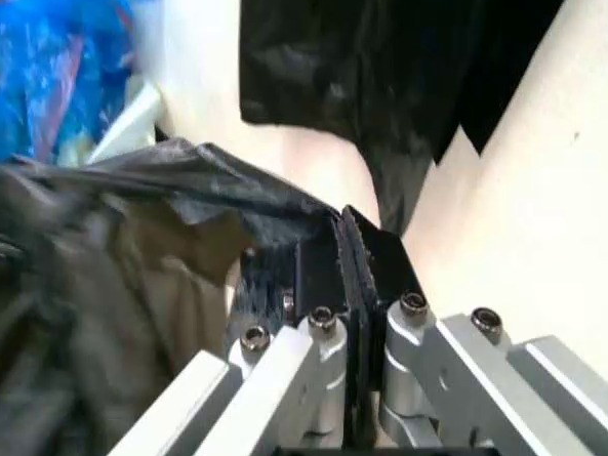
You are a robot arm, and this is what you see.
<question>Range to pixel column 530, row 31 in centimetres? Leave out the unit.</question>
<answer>24.7</answer>
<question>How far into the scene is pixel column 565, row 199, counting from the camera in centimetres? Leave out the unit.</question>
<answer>32.7</answer>
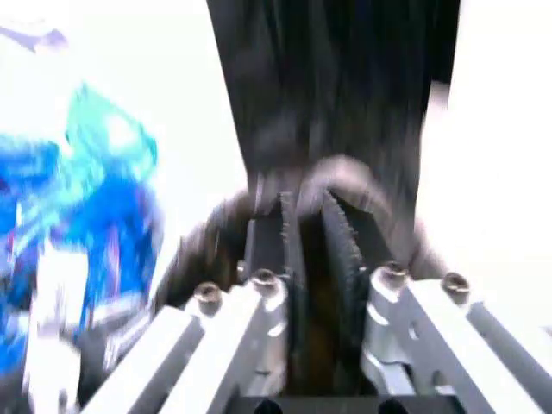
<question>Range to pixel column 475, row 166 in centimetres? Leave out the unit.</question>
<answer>39.2</answer>
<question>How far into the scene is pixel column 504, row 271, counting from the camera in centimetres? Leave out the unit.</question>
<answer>44.0</answer>
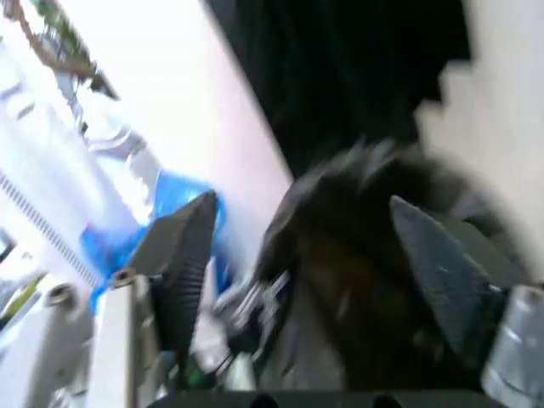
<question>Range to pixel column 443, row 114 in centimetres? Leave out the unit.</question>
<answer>41.6</answer>
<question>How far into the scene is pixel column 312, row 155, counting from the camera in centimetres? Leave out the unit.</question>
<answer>46.2</answer>
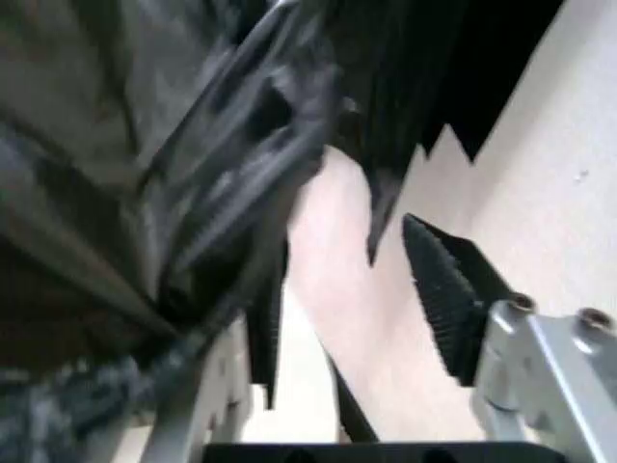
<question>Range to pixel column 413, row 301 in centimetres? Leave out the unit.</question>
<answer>41.3</answer>
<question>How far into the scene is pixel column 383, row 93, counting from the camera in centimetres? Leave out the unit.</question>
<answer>38.9</answer>
